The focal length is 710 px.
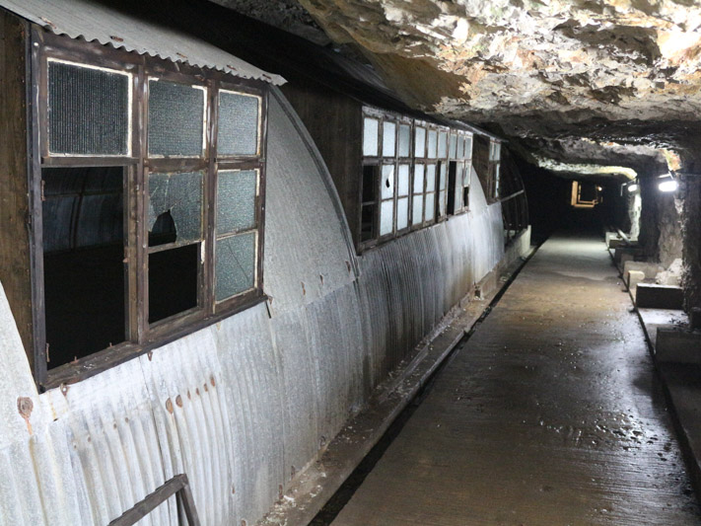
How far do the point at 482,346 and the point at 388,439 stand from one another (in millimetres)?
3445

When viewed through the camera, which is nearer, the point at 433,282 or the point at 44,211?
the point at 44,211

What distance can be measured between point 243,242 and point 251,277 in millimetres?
294

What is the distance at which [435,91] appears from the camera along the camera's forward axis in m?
7.24

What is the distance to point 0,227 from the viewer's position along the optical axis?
3074 mm

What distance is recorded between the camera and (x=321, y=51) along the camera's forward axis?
8831 mm

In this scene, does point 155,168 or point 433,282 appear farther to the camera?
point 433,282

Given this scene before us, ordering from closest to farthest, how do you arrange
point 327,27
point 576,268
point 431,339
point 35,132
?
point 35,132
point 327,27
point 431,339
point 576,268

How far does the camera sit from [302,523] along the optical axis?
5119 millimetres

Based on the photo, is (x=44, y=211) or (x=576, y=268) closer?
(x=44, y=211)

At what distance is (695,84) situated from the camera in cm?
554

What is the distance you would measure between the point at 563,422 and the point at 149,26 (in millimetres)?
5554

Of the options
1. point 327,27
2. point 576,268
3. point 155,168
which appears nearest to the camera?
point 155,168

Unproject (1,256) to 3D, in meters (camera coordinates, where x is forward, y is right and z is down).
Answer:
(3.09, -1.52, -0.03)

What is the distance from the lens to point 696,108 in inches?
257

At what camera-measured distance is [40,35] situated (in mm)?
3024

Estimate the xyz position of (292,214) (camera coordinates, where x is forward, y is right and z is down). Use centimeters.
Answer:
(605, -50, -41)

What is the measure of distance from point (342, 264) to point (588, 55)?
9.79 ft

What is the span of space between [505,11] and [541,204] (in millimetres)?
29805

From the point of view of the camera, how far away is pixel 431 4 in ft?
12.7

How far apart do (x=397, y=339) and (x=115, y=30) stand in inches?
225

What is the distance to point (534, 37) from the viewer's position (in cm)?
463

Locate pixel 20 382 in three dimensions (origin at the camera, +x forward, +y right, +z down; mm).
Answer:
(3064, -1422, 514)
